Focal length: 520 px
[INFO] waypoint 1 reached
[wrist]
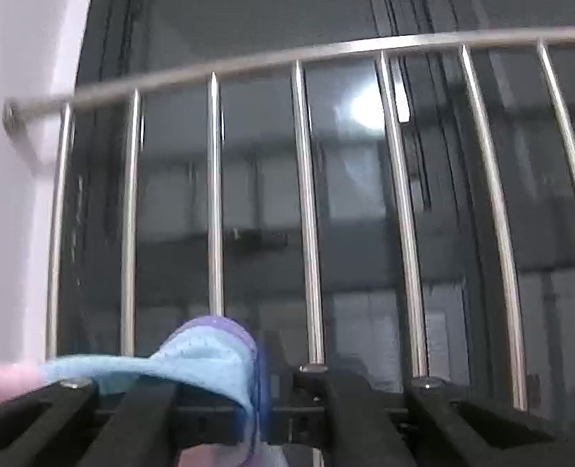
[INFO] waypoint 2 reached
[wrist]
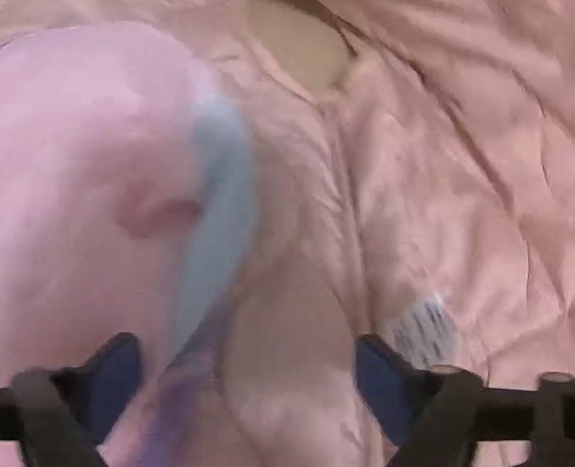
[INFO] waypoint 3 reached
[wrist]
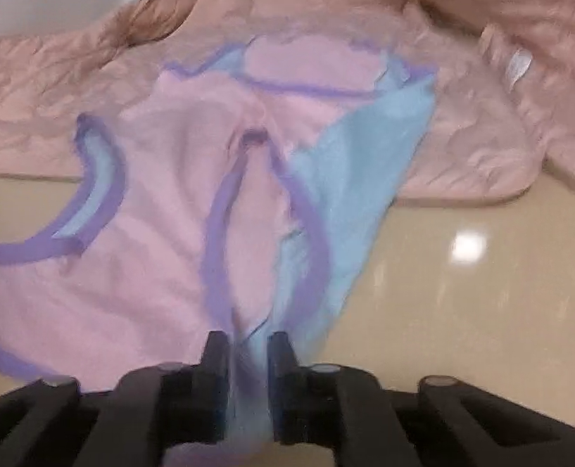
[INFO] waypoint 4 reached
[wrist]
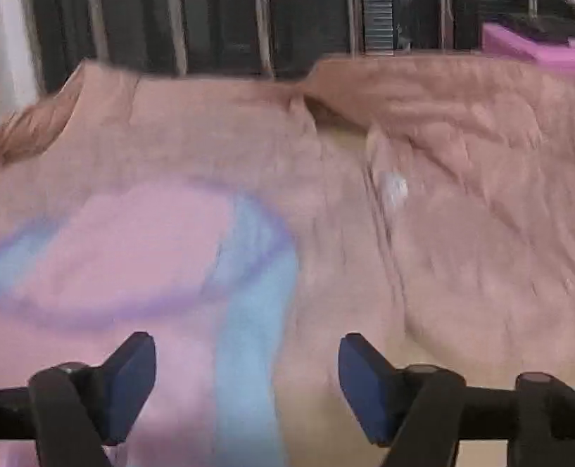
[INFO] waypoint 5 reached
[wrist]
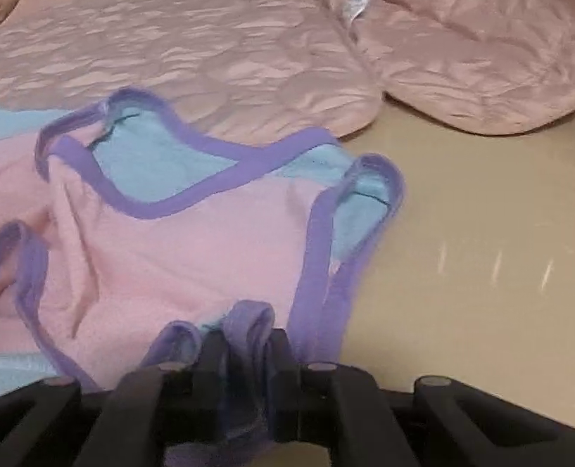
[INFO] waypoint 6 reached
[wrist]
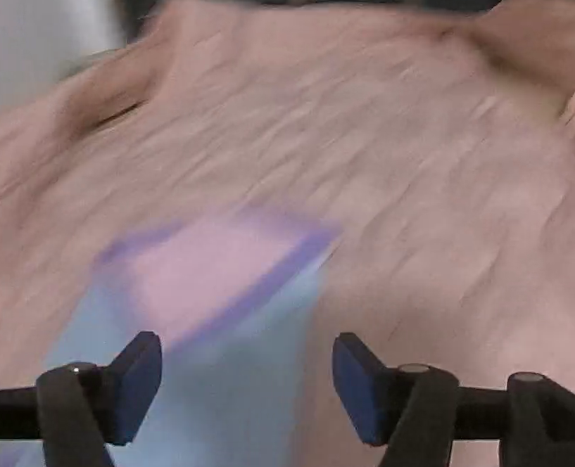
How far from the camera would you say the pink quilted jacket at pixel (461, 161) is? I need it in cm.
~38.1 centimetres
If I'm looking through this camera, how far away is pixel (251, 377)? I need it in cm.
~26.5 centimetres
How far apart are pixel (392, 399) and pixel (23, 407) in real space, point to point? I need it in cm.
~7.1 centimetres
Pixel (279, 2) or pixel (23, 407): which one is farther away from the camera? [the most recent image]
pixel (279, 2)
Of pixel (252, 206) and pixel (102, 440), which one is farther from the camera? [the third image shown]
pixel (252, 206)
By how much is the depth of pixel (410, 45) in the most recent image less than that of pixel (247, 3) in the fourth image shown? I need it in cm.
19.6 centimetres
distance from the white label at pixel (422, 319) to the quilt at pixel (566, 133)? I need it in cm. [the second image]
~14.5 centimetres
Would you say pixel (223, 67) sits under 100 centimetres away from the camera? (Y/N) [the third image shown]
Y
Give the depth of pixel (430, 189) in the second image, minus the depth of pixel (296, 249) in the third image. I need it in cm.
-4.1 centimetres
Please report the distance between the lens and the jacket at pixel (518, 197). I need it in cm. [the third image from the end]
~42.0 centimetres
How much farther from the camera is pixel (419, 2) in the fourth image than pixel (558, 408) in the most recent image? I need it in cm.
66.6 centimetres
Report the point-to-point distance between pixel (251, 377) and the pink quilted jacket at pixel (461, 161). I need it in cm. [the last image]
~23.0 centimetres
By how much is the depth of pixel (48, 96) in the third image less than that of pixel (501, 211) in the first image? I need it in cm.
19.4 centimetres
